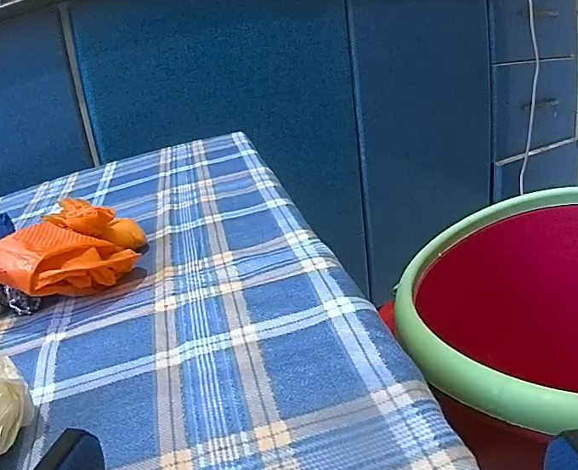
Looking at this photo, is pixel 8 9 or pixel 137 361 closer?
pixel 137 361

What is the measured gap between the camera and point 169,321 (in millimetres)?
267

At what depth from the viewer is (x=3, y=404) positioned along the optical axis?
0.613ft

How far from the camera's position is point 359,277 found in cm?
107.6

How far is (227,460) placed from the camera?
0.177 meters

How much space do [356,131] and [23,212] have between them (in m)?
0.629

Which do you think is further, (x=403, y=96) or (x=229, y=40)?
(x=403, y=96)

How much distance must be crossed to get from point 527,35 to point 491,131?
0.872 feet

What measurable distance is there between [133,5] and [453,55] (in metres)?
0.653

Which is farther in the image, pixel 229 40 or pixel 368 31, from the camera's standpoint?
pixel 368 31

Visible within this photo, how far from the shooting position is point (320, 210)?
3.197ft

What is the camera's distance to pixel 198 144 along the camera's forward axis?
595 mm

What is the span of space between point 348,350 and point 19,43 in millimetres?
660

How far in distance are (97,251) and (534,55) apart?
118.5 cm

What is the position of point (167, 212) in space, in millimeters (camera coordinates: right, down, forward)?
(-97, -18, 410)

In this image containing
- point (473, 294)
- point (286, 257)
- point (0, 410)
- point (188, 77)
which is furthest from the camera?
point (188, 77)

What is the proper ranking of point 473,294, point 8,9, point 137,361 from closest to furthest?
1. point 137,361
2. point 473,294
3. point 8,9

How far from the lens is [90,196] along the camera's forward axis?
503mm

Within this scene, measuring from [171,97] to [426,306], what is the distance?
22.37 inches

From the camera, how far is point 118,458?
0.186 metres

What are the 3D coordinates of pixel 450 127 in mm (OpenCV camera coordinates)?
(344, -237, 1073)

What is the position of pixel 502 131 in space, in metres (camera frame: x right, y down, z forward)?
(0.504, -0.256, 1.157)

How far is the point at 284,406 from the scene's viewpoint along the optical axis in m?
0.199
